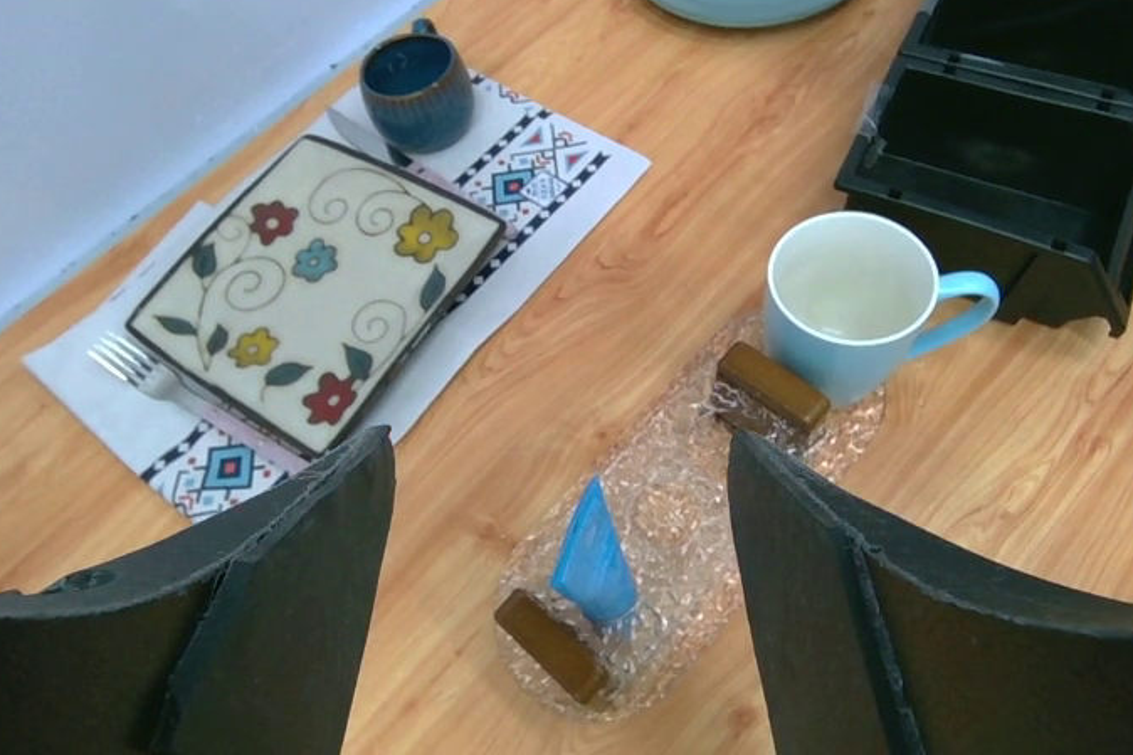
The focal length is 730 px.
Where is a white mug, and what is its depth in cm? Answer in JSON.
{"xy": [858, 285], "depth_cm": 41.3}
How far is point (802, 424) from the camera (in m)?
0.367
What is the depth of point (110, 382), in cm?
52.9
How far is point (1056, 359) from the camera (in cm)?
44.4
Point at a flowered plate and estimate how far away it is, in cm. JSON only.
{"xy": [328, 268], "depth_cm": 54.0}
